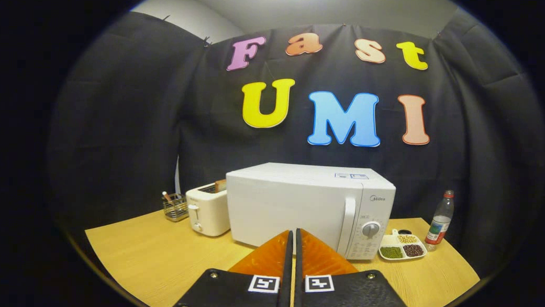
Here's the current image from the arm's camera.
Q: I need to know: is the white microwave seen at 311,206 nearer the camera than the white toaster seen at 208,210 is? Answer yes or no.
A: yes
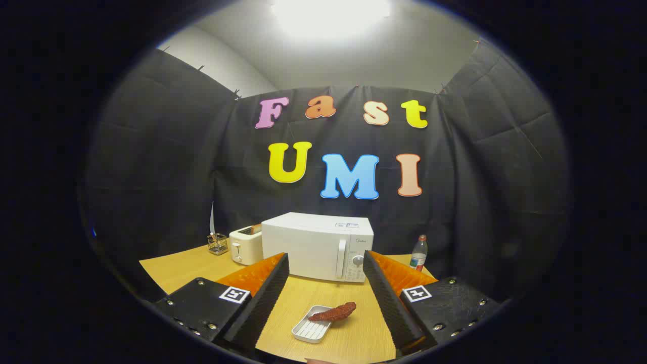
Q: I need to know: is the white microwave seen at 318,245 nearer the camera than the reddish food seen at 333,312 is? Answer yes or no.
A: no
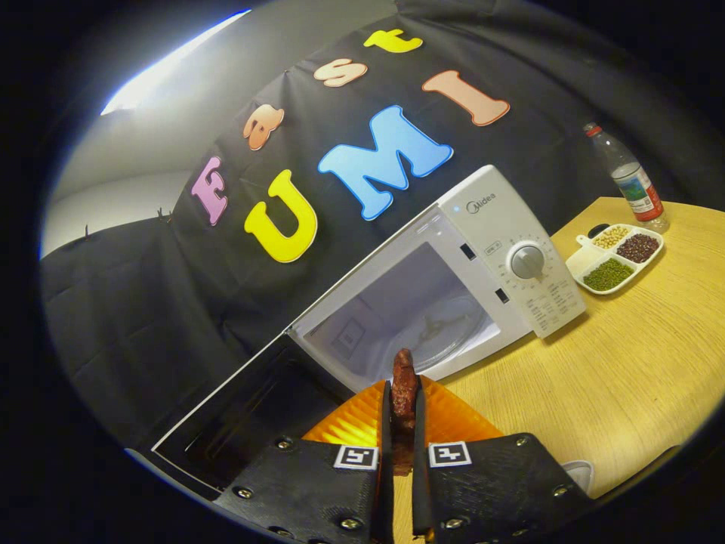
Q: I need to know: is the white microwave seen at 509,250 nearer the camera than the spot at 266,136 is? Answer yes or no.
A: yes
